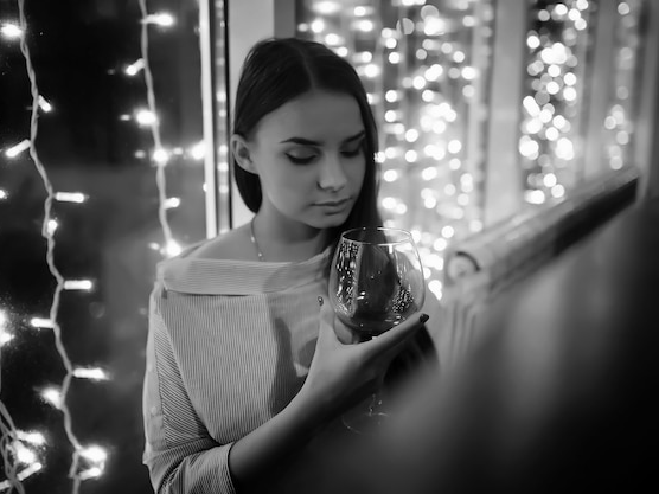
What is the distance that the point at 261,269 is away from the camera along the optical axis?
2.89 ft

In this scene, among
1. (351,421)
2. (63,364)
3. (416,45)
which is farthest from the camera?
(416,45)

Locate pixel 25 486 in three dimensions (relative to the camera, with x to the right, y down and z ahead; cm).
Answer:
(-51, 41, 96)

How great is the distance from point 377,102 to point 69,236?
4.40 feet

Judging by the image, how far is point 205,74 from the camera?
48.5 inches

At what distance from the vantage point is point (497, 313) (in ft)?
3.16

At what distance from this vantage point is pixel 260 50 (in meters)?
0.86

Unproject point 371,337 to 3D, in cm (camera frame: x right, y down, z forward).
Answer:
(6, 12, 75)

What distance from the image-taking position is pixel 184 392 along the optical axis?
33.1 inches

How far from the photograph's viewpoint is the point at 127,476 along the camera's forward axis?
3.90 ft

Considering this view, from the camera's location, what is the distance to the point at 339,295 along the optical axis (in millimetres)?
725

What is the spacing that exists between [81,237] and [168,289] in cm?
34

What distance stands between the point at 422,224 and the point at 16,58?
6.77 ft

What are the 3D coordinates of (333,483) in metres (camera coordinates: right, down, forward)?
(0.00, 0.22, 0.53)

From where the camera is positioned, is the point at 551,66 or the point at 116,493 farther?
the point at 551,66

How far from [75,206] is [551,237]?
5.35 feet

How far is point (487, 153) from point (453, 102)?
0.44 m

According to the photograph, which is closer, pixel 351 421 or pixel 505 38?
pixel 351 421

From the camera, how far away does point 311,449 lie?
2.25 ft

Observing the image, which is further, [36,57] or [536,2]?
[536,2]

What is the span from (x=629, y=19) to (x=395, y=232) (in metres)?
4.96

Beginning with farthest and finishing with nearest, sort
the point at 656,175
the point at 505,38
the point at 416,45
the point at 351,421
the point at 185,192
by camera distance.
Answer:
the point at 656,175 > the point at 505,38 > the point at 416,45 > the point at 185,192 > the point at 351,421

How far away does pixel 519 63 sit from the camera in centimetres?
299
